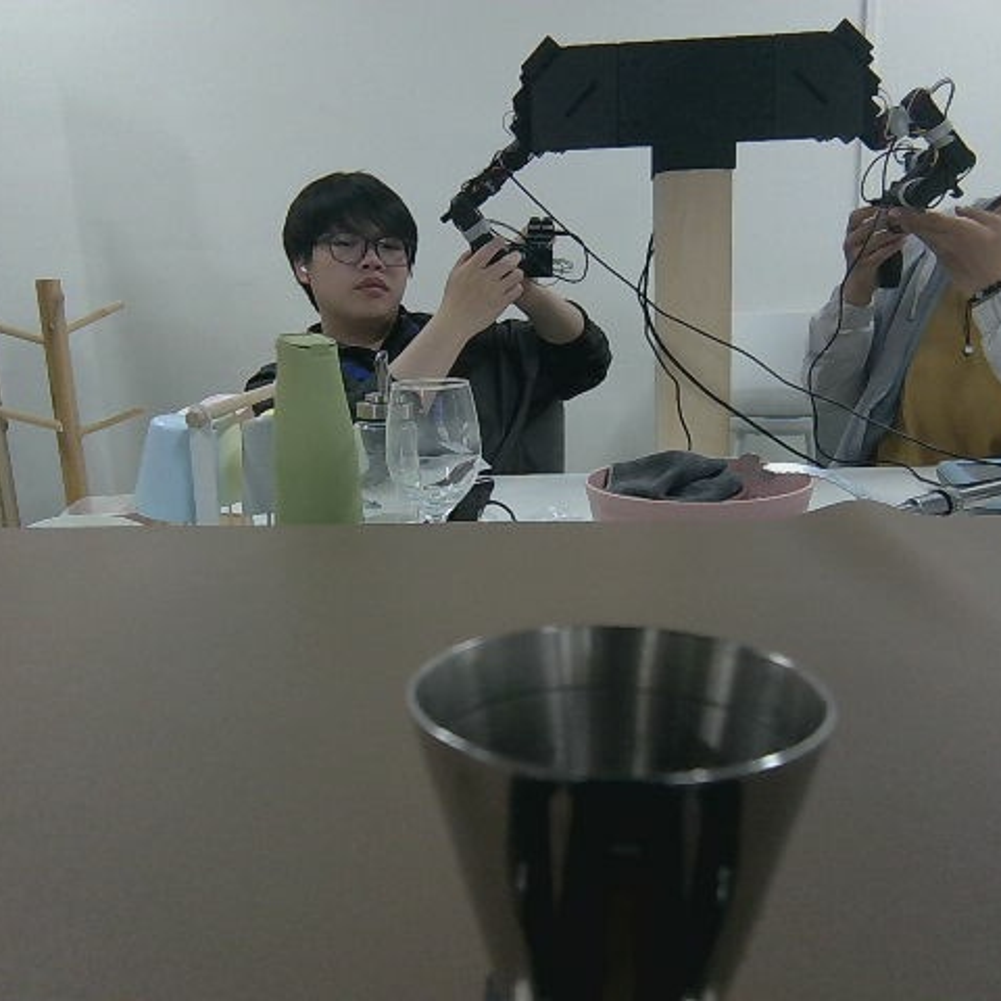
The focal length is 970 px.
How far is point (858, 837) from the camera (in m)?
0.296
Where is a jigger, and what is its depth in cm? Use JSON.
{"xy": [632, 818], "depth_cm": 14.4}
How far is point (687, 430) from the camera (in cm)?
123.6
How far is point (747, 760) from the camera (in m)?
0.186
